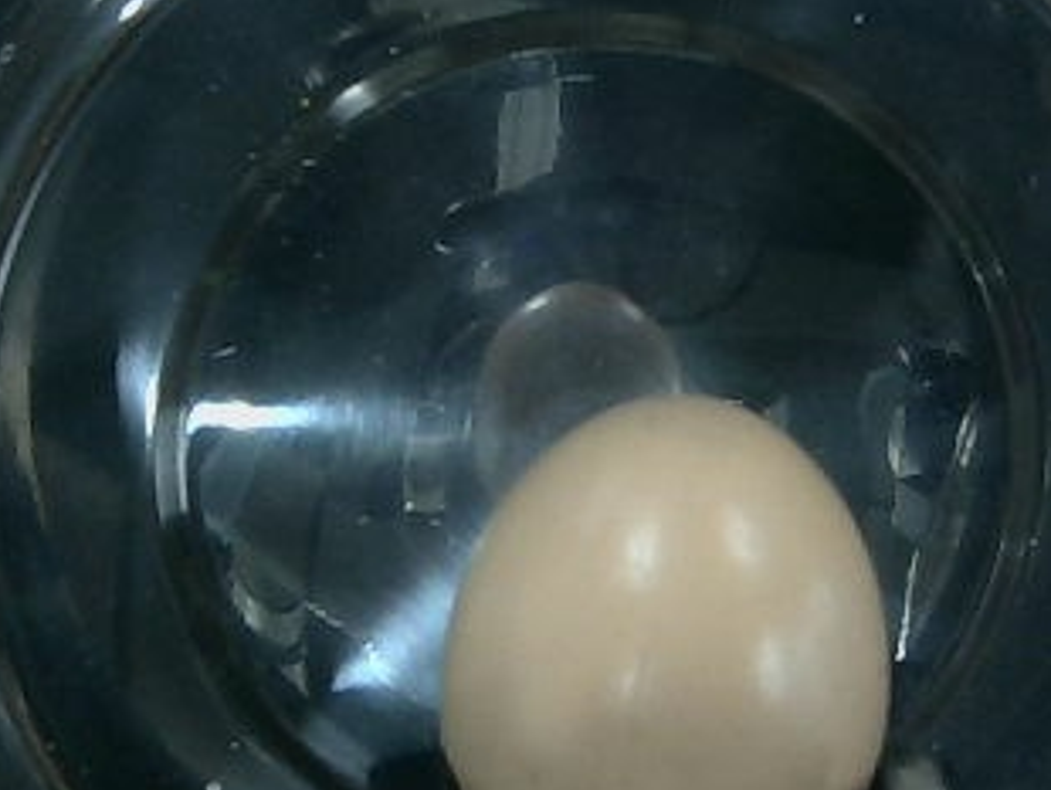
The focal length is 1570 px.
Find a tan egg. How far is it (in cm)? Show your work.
Position in the image: (666, 673)
Edge pixels: (445, 691), (886, 691)
Size in the image = 886 - 445 = 441 px
Actual size: about 4.2 cm
Depth = focal length * actual size / size in the image = 1570 * 4.2 / 441 = 15.0 cm
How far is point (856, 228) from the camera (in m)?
0.244
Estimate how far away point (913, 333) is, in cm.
24.5
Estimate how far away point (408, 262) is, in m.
0.245
